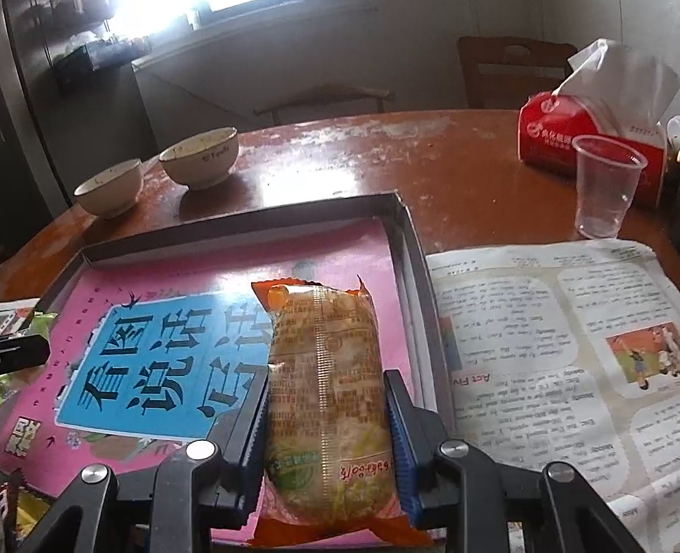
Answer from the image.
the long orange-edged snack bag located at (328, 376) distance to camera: 102 mm.
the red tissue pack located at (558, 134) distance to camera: 313 mm.
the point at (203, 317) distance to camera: 227 mm.
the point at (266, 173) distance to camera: 456 mm.
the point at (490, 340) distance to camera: 189 mm.
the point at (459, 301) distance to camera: 217 mm.
